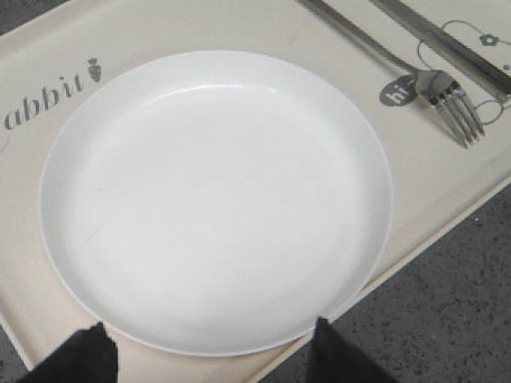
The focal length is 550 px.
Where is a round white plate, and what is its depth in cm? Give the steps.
Pixel: (215, 190)
Edge pixels: (40, 203), (391, 203)
Apparent size = 391 - 40 = 351 px
Real size ≈ 18.2 cm
Depth = focal length × real size / apparent size = 550 × 18.2 / 351 = 28.5 cm
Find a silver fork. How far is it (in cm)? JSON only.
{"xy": [435, 86], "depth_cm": 32.4}
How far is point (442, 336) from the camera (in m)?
0.27
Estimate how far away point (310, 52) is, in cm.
35.0
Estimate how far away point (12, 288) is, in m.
0.28
